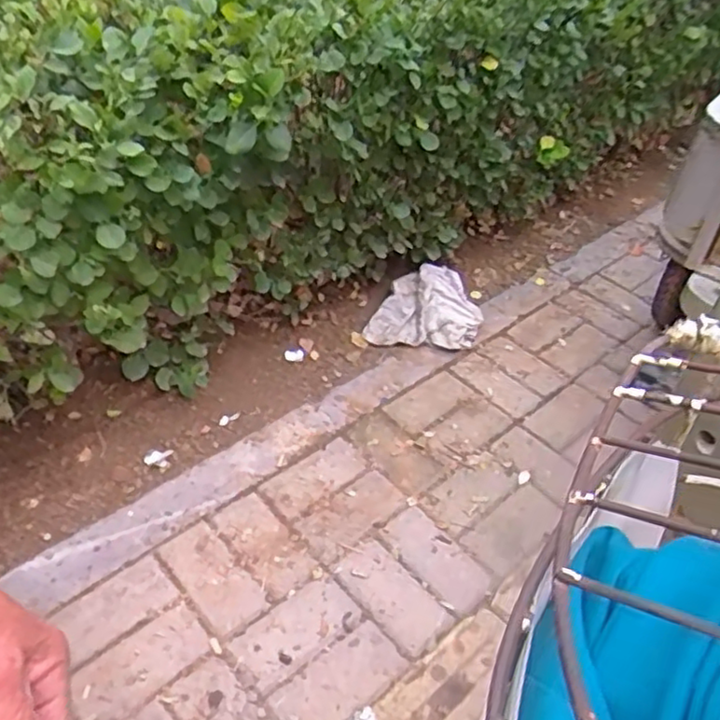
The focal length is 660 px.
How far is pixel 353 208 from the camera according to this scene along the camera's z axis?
54.59 inches

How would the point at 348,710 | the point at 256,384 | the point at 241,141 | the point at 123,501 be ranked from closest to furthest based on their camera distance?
the point at 348,710, the point at 241,141, the point at 123,501, the point at 256,384

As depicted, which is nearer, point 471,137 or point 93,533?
point 93,533

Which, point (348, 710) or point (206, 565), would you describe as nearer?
point (348, 710)

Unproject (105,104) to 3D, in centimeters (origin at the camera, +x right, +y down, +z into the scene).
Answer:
(-34.4, -34.5, 89.6)

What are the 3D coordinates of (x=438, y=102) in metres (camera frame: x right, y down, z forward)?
(0.155, -0.507, 1.305)

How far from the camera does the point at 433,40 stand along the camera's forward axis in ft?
4.017

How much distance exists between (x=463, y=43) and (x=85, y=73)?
0.718 metres

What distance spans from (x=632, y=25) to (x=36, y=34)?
166.1cm

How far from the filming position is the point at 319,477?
1.221m

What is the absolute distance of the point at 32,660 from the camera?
34.4 cm

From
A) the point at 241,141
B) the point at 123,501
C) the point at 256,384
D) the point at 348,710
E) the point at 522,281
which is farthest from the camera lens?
the point at 522,281

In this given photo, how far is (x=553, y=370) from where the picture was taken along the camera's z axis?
1507 mm

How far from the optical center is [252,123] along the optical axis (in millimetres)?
1016

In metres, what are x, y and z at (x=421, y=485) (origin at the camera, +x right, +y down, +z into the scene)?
(0.113, 0.232, 1.227)

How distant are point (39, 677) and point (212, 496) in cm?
84.0

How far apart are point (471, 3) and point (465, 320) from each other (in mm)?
658

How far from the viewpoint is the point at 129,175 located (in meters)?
0.926

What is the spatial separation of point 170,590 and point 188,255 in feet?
1.737

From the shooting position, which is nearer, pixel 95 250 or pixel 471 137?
pixel 95 250

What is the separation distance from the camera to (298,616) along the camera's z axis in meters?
1.013

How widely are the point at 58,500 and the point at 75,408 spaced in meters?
0.198

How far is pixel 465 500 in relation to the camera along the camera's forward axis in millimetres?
1203
